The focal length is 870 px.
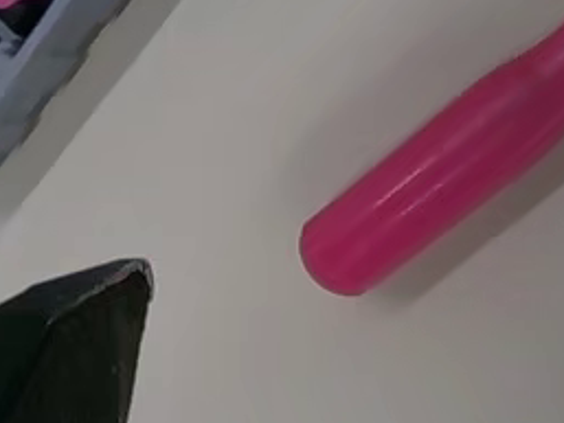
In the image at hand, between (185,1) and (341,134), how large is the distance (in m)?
0.054

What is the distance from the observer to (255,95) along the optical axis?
8.30 inches

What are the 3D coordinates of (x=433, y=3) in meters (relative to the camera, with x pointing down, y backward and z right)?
(-0.045, -0.185, 0.033)

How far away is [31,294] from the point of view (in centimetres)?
8.5

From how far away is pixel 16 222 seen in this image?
10.16 inches

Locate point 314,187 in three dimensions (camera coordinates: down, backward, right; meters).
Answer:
(-0.006, -0.205, 0.008)

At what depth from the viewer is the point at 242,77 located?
8.36 inches

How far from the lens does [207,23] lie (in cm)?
21.6

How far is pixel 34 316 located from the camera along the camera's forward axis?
7.6 centimetres

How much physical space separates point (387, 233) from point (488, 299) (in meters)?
0.029

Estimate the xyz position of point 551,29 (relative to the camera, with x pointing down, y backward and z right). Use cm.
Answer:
(-3.7, -17.3, 5.5)

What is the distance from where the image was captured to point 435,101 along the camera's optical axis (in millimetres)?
188

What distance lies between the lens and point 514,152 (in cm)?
16.6

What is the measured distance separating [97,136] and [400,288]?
0.309ft

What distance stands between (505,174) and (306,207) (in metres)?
0.055

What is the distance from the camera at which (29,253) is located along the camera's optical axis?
0.256 metres

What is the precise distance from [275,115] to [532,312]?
7.6cm

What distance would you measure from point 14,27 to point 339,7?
0.084 metres
